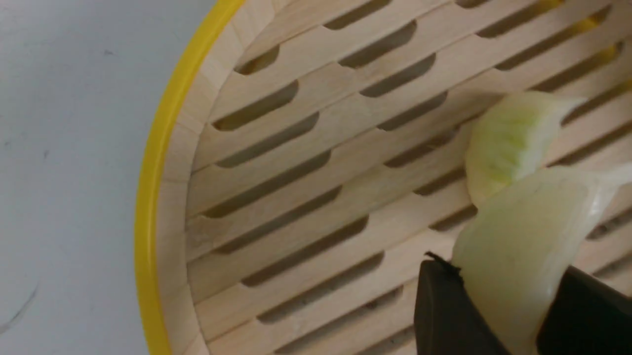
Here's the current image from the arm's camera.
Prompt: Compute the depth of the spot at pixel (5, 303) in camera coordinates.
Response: I'd say 189 mm.

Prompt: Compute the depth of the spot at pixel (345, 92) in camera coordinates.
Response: I'd say 169 mm.

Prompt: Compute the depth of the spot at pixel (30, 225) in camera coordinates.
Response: I'd say 191 mm.

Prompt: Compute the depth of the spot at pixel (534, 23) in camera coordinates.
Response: I'd say 172 mm.

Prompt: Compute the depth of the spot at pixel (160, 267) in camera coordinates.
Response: I'd say 133 mm.

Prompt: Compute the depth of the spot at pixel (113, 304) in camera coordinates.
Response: I'd say 190 mm.

